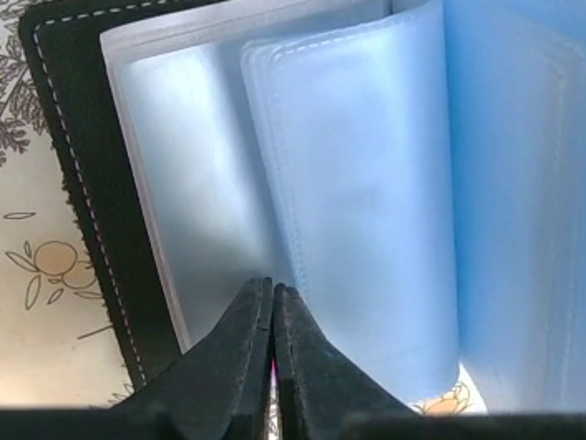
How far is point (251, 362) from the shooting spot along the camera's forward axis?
96 mm

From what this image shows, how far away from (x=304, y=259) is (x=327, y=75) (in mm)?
41

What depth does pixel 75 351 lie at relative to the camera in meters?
0.172

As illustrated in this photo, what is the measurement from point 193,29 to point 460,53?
0.054 meters

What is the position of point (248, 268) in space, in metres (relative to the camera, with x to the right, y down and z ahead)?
(-0.010, 0.011, 0.148)

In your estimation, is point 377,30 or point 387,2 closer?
point 377,30

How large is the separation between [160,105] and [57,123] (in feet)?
0.083

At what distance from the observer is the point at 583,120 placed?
10.8 cm

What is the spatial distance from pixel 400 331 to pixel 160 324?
0.063m

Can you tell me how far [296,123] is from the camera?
12.7 cm

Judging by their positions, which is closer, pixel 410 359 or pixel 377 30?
pixel 377 30

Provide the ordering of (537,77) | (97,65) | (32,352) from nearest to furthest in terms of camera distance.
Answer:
1. (537,77)
2. (97,65)
3. (32,352)

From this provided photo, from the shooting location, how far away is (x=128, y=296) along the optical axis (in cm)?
16.4

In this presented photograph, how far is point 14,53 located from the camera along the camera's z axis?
132mm

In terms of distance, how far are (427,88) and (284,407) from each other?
7.6cm

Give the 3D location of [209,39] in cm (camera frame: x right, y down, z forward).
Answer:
(-1.7, -3.6, 13.0)

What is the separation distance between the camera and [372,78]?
125mm

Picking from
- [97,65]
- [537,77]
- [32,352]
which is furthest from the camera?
[32,352]

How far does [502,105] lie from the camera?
123 millimetres

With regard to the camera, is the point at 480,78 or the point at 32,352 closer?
the point at 480,78

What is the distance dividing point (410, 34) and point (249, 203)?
0.047m

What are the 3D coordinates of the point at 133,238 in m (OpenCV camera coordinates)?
(-0.038, 0.004, 0.155)

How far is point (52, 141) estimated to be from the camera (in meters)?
0.143
